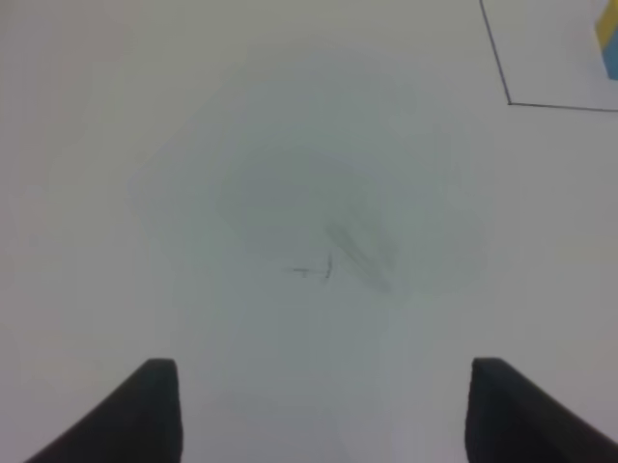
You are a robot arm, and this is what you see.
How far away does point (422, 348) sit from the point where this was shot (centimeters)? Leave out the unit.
37.4
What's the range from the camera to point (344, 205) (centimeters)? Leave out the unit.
43.3
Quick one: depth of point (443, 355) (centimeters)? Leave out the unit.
37.3
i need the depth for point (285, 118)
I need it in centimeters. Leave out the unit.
48.0
